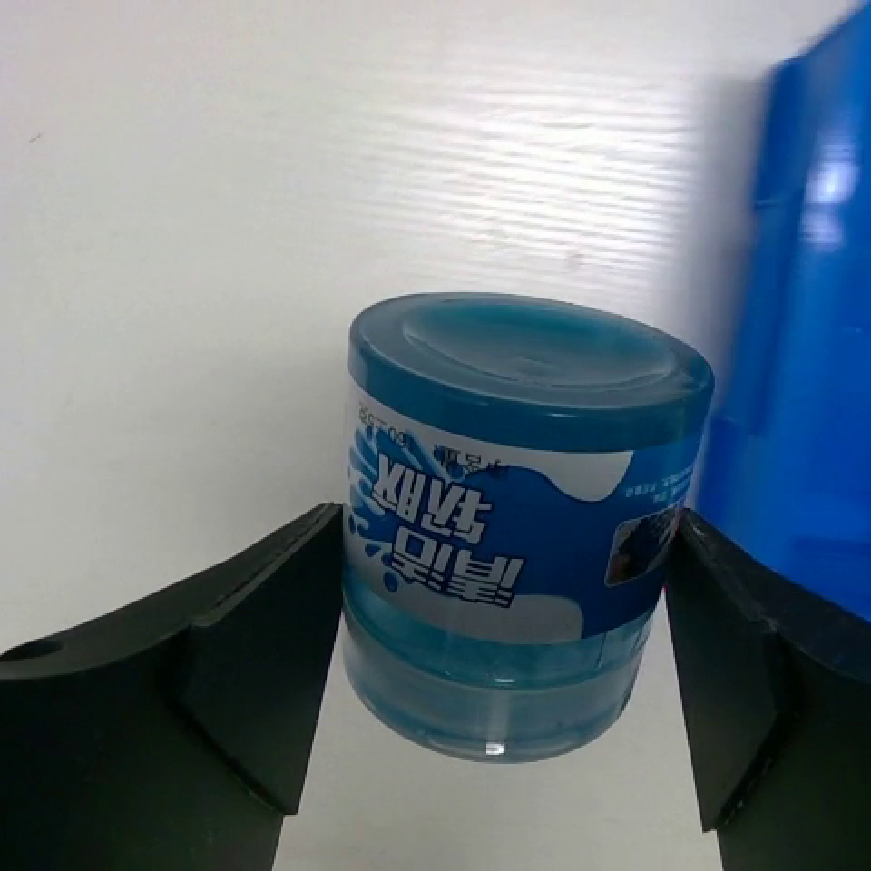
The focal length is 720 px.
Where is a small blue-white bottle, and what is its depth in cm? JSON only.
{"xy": [510, 527], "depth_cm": 10.6}
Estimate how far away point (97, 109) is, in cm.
25.8
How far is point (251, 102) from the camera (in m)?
0.260
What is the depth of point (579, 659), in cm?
12.1
